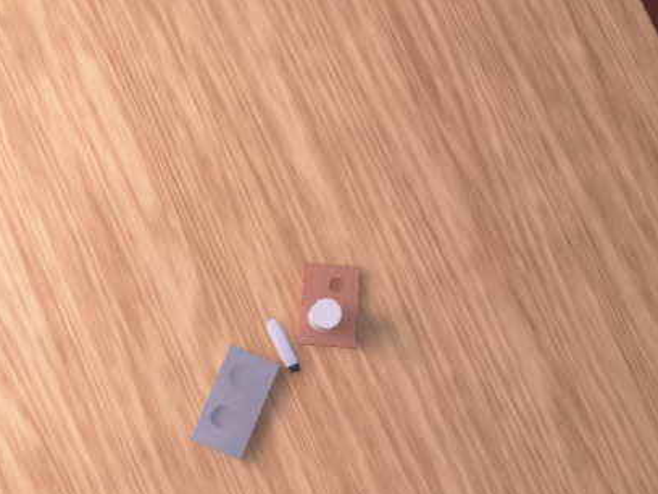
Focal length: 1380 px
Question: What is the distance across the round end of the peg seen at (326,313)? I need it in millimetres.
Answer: 24

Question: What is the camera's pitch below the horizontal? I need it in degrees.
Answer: 81

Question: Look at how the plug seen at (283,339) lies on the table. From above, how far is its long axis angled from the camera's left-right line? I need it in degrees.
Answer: 63

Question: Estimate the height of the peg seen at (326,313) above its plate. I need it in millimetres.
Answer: 44

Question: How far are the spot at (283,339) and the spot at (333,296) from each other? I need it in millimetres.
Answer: 57

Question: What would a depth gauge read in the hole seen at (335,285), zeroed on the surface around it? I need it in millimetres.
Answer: 7

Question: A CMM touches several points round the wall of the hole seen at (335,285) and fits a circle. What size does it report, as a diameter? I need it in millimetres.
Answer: 13

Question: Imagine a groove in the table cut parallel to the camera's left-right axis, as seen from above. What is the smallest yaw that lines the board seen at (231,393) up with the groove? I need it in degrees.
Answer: 67

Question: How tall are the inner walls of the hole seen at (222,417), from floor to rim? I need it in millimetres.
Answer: 5

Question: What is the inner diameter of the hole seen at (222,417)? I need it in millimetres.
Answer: 20

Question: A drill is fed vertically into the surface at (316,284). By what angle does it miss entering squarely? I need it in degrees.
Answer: 0

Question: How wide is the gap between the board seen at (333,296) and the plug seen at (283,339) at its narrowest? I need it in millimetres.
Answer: 5

